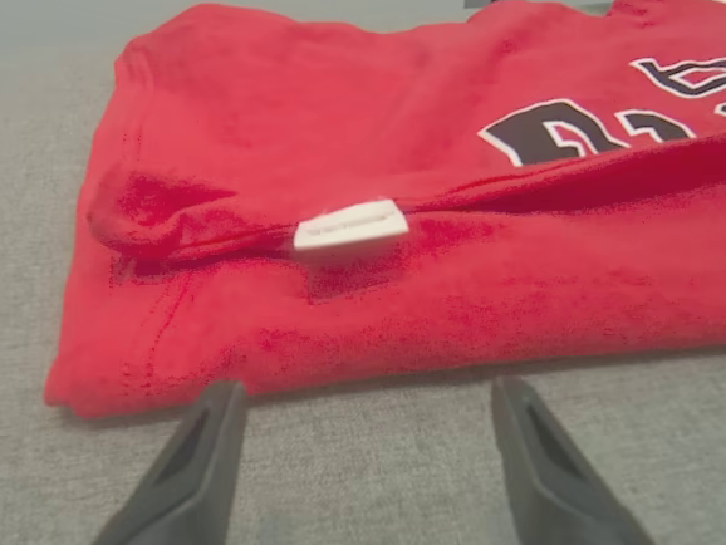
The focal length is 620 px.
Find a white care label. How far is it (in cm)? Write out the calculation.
Pixel: (372, 220)
Edge pixels: (294, 234), (402, 215)
Size in the image = √((402 − 294)² + (234 − 215)²) = 110 px
Actual size ≈ 2.5 cm
Depth = focal length × actual size ÷ size in the image = 620 × 2.5 ÷ 110 = 14.1 cm
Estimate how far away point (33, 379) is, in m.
0.151
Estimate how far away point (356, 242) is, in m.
0.138
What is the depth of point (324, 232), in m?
0.138
